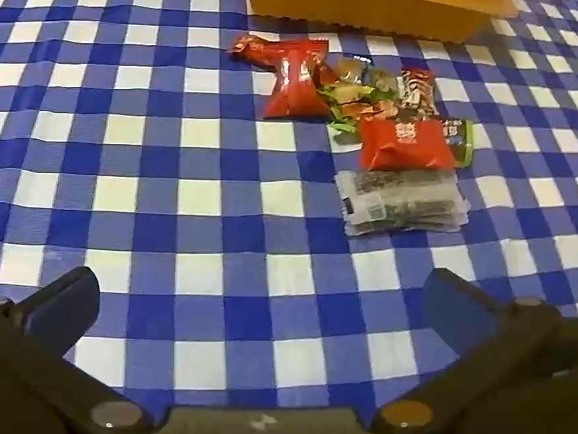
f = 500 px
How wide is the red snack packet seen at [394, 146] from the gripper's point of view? about 34 millimeters
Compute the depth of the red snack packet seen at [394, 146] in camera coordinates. about 332 millimeters
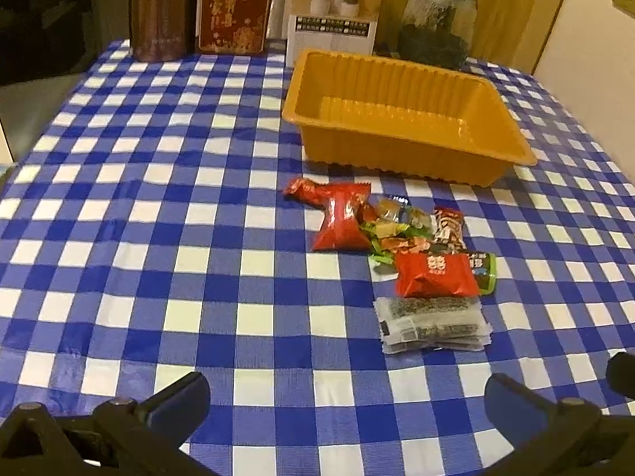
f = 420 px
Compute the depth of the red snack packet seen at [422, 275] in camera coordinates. about 328 millimeters
